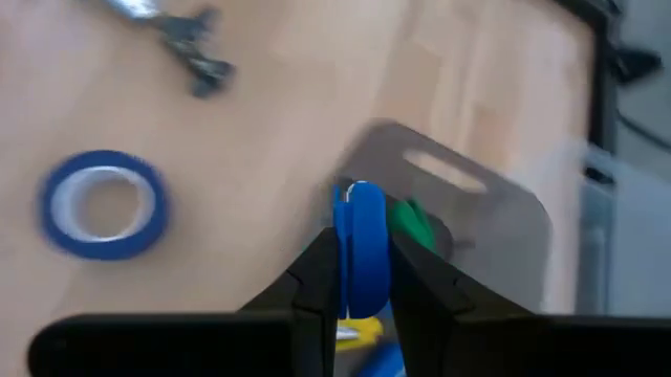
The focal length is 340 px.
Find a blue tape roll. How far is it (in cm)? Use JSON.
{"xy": [96, 162], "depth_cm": 20.5}
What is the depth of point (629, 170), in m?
0.351
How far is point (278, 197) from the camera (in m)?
0.241
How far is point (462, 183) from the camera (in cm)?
22.6
